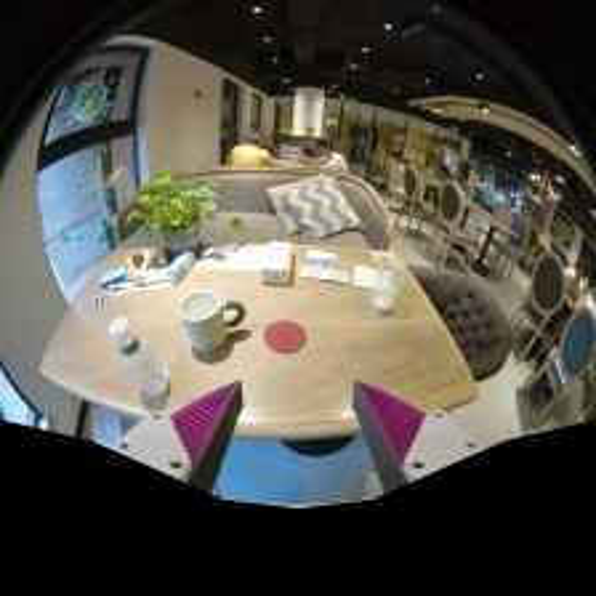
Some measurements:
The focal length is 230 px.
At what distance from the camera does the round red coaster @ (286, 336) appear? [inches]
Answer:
19.1
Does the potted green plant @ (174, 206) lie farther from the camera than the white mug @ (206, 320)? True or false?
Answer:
True.
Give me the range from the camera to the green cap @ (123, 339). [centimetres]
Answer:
25.7
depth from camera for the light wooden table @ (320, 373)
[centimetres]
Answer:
42.0
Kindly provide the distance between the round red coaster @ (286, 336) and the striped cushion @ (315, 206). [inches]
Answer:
42.1
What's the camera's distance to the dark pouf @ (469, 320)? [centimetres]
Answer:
78.7
